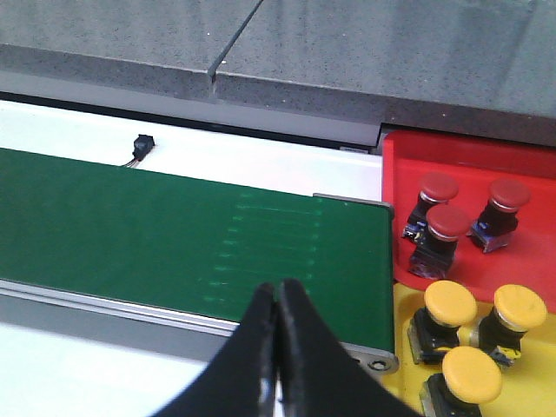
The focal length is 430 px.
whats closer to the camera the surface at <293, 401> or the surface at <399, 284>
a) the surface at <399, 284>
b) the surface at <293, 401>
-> b) the surface at <293, 401>
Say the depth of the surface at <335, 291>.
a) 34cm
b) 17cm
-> a) 34cm
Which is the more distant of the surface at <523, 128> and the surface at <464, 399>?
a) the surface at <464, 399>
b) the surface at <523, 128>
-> b) the surface at <523, 128>
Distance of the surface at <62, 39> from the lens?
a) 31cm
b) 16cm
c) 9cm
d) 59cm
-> d) 59cm
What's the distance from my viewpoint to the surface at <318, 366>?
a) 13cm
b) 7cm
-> b) 7cm
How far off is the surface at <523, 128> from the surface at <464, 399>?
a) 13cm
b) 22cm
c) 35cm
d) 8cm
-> c) 35cm
